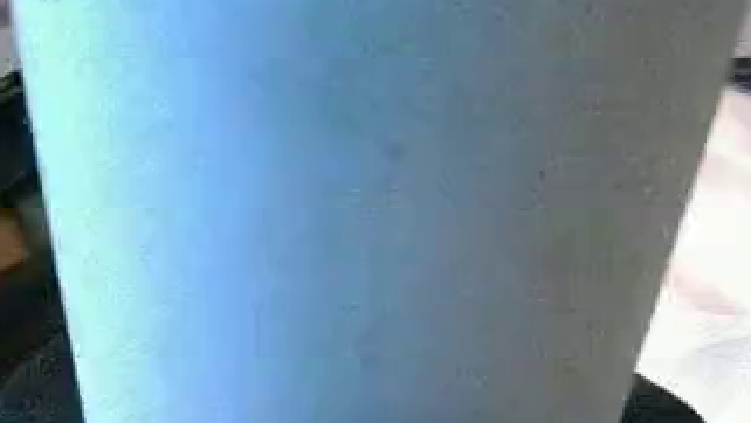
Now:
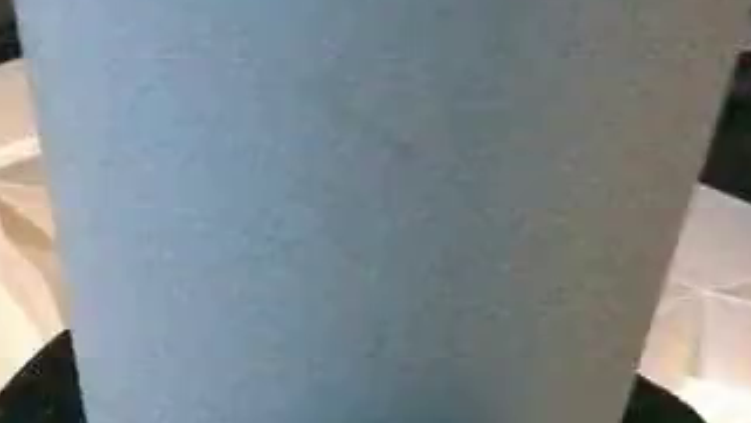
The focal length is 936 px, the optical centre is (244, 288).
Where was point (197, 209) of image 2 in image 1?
moved
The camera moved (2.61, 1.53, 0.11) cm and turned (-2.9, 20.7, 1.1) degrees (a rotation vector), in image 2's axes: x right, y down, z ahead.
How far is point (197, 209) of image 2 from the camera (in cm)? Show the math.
In image 1: it moved, so can't triangulate
Depth ≈ 5.2 cm
